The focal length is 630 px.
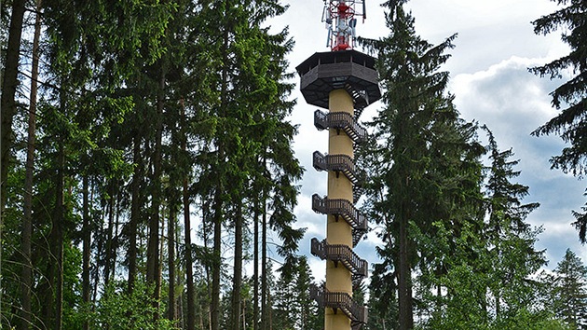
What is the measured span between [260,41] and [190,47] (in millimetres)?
3331

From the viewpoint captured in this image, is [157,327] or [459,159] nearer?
[157,327]

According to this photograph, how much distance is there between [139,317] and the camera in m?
16.9

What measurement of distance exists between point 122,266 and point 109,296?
5.42 meters

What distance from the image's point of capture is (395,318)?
190 feet

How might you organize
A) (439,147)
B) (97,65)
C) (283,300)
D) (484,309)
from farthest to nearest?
1. (283,300)
2. (439,147)
3. (484,309)
4. (97,65)

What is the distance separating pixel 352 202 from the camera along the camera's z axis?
3184 centimetres

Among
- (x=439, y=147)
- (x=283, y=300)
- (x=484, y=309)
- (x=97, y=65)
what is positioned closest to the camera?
(x=97, y=65)

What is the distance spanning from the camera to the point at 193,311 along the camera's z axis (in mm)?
21531

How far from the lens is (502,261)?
16125 millimetres

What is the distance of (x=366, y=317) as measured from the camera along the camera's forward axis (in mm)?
29594

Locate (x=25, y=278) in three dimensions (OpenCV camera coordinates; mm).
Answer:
(-7577, 3202, 17953)

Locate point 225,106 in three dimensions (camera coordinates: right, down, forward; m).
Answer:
(-2.30, -1.96, 21.36)

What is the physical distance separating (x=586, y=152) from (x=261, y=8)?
1271cm

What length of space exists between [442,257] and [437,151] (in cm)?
710

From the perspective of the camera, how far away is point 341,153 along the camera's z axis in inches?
1260

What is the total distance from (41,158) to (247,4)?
896 centimetres

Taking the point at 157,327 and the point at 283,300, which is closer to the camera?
the point at 157,327

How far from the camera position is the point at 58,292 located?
67.1ft

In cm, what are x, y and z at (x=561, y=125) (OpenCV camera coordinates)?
(712, -105, 1688)

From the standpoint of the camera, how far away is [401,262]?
24.9 m

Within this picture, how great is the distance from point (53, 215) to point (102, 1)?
10658 mm

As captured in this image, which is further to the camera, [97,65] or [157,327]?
[157,327]
